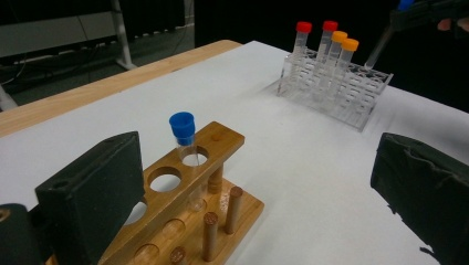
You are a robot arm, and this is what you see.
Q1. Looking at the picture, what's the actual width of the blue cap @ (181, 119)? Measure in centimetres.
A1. 1.4

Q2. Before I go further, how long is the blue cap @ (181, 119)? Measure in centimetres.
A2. 2.2

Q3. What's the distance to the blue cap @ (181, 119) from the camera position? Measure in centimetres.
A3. 16.0

